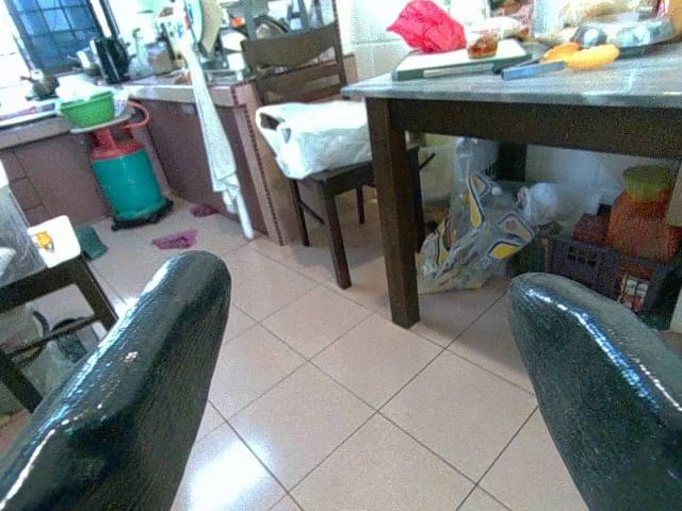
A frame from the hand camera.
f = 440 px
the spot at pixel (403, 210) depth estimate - 1123mm
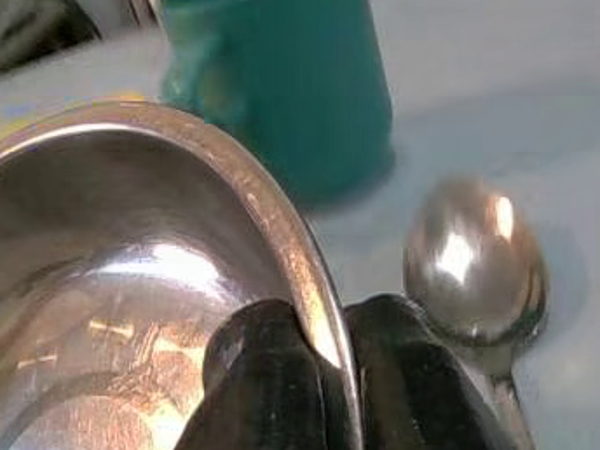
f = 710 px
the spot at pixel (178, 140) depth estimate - 112mm
